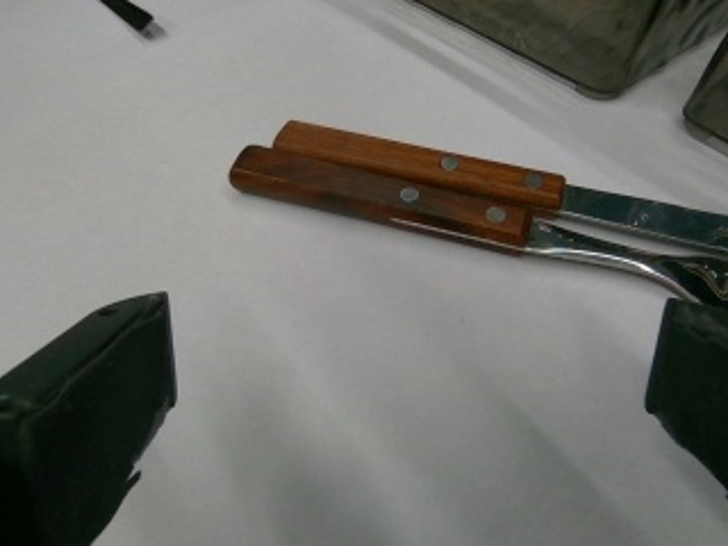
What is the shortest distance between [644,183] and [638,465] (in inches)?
3.73

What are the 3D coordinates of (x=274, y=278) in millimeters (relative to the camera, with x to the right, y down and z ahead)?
(-27, 2, 147)

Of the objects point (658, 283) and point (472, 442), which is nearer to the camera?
point (472, 442)

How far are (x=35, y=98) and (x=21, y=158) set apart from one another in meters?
0.040

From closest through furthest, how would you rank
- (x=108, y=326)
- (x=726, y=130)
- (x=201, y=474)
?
(x=108, y=326)
(x=201, y=474)
(x=726, y=130)

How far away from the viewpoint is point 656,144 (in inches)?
6.83

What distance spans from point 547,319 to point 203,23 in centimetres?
21.4

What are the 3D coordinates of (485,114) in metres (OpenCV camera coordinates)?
(0.046, -0.060, 0.188)

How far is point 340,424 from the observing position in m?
0.120

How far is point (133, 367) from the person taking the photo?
7.0 centimetres

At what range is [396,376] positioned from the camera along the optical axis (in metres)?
0.127

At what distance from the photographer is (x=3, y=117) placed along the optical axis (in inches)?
7.94

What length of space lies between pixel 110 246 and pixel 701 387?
0.521 feet

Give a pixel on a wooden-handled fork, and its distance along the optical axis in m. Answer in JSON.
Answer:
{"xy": [513, 228], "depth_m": 0.143}

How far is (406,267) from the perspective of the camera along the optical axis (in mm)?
147

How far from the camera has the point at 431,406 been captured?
0.122 m

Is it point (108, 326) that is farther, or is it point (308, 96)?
point (308, 96)

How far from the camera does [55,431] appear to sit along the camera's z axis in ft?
0.177
